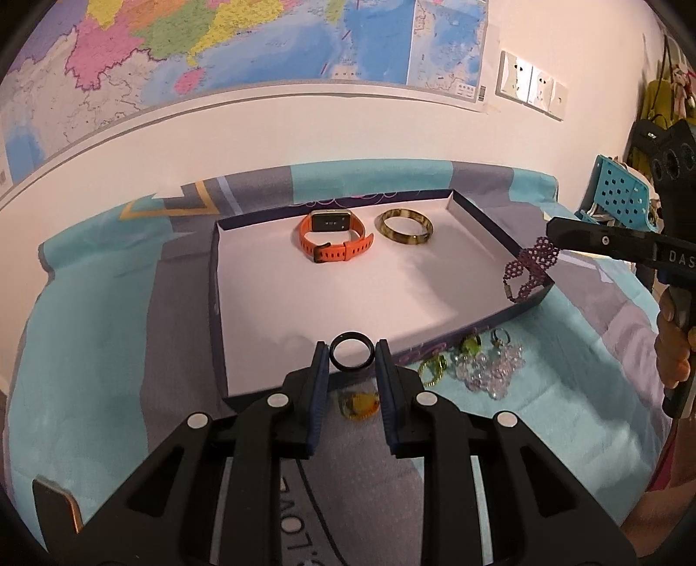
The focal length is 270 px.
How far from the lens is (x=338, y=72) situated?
25.3 centimetres

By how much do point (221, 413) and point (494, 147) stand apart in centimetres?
54.1

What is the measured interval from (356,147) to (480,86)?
241 mm

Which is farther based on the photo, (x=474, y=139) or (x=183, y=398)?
(x=474, y=139)

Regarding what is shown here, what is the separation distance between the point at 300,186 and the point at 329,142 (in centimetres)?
7.1

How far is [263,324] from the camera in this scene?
19.4 centimetres

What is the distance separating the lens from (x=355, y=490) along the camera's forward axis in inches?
4.67

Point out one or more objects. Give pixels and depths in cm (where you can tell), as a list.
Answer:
- blue perforated chair (622, 196)
- orange watch (335, 235): 27.9 cm
- white floor (348, 296): 22.1 cm
- black ring (351, 352)
- clear crystal bracelet (492, 366)
- dark purple beaded bracelet (529, 268)

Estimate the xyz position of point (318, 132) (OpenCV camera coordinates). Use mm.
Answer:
(-40, -188, 302)

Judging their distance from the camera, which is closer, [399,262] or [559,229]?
[559,229]

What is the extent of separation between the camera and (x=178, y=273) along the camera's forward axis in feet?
0.735

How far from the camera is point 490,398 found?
16.2 cm

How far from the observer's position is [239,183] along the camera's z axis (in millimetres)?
292

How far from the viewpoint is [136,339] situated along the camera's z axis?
0.554 feet

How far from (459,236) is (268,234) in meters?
0.220

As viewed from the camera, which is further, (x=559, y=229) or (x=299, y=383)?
(x=559, y=229)

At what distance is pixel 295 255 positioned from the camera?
251mm

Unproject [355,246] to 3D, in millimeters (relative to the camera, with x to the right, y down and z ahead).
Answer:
(5, -31, 244)
